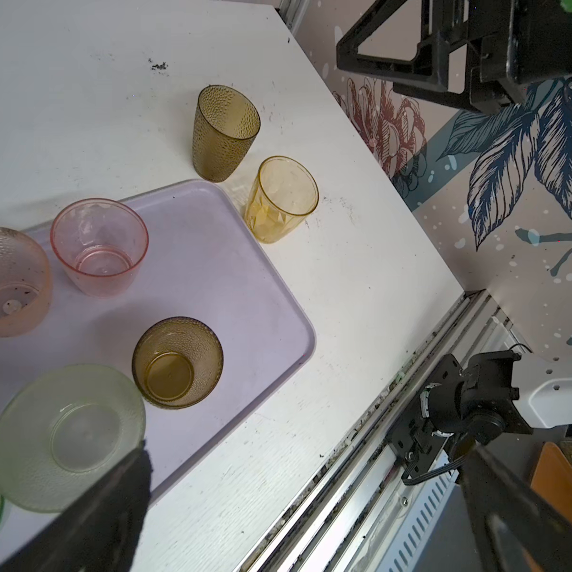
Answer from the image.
> Please say distance from gripper finger tip until the tray located at (208, 277). In cm, please. Roughly is fine. Write numbers in words.
Thirty-three centimetres.
